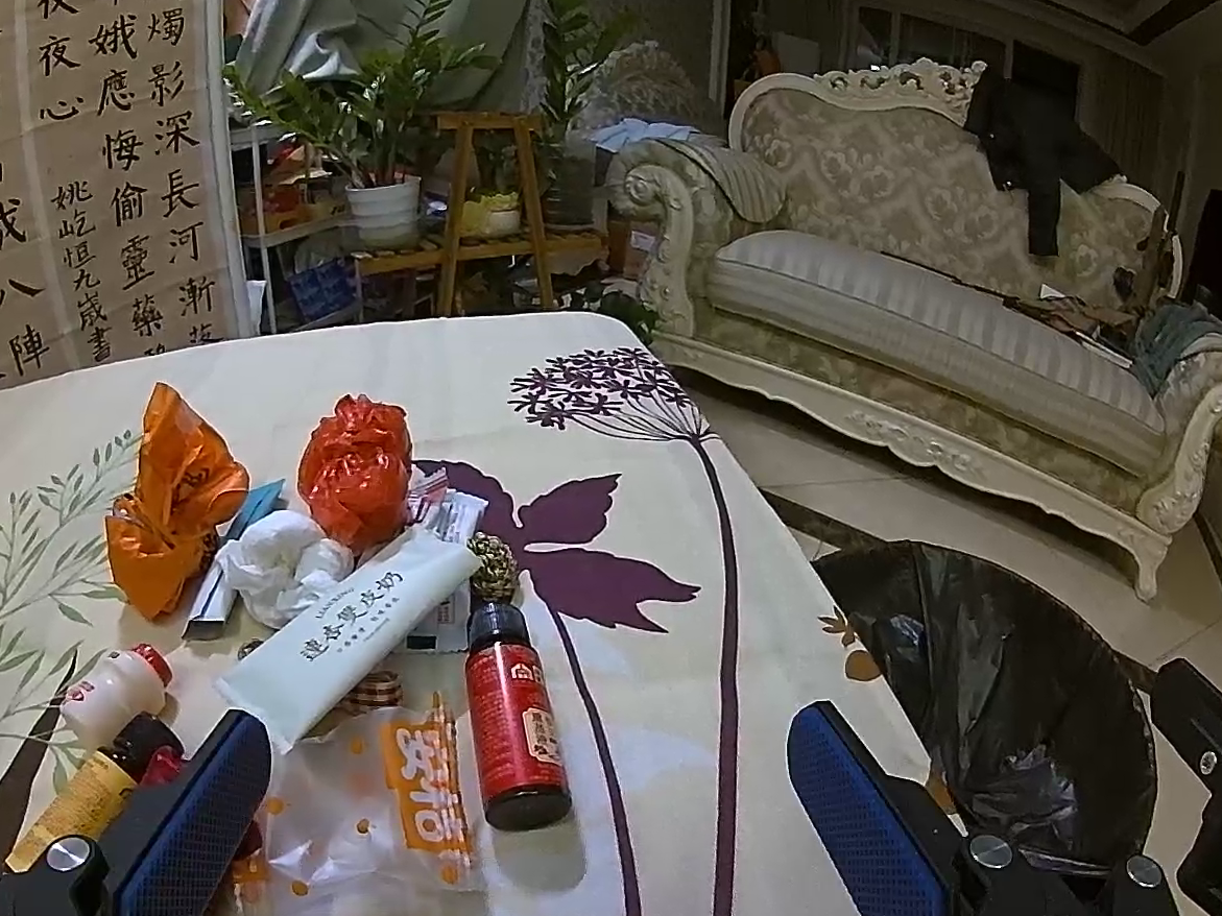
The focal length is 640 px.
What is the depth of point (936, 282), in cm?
130.3
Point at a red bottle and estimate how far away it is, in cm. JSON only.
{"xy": [520, 768], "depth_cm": 16.0}
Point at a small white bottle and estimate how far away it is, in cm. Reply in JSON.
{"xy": [126, 683], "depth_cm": 17.4}
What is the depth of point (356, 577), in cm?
20.7
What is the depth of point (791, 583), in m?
0.242
